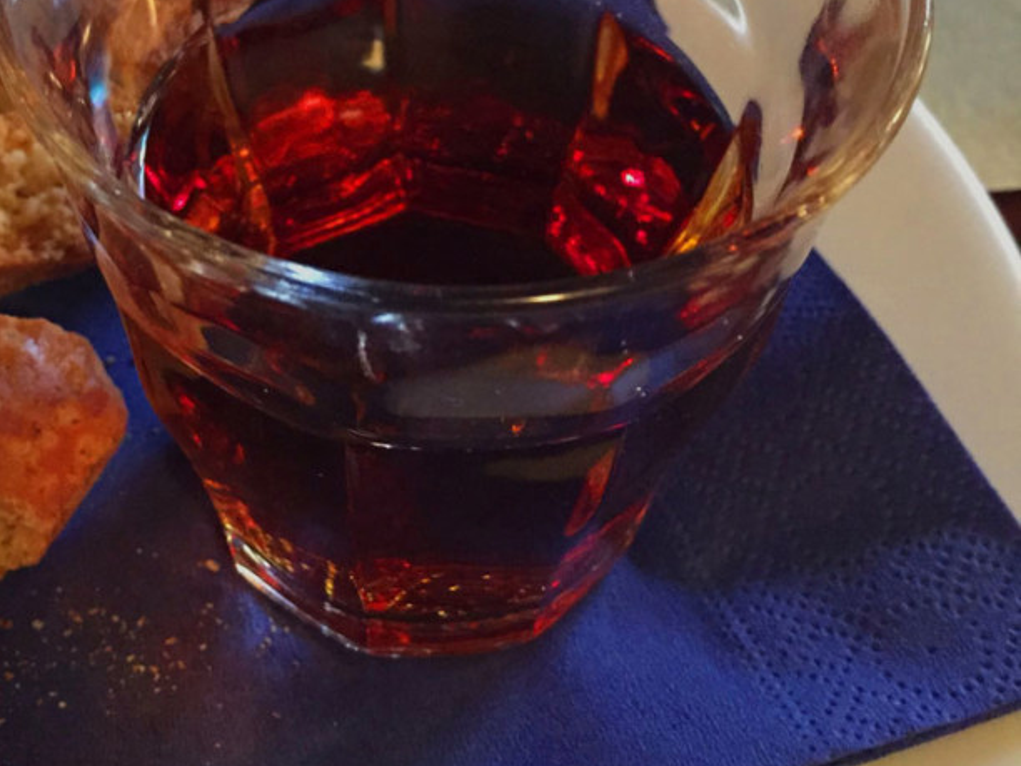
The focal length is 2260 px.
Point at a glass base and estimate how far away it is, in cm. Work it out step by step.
Location: (429, 626)
Opposite edges: (256, 589), (603, 576)
Size in pixels = sqrt((603 - 256)**2 + (589 - 576)**2) = 347 px
True size ~ 3.3 cm
Distance from the camera = focal length * true size / size in pixels = 2260 * 3.3 / 347 = 21.5 cm
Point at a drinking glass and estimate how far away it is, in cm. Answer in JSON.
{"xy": [449, 122], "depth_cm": 22.6}
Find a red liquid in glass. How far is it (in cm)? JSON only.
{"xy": [452, 209], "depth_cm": 22.0}
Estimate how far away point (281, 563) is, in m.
0.22
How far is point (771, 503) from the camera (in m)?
0.22
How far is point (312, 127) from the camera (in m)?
0.23
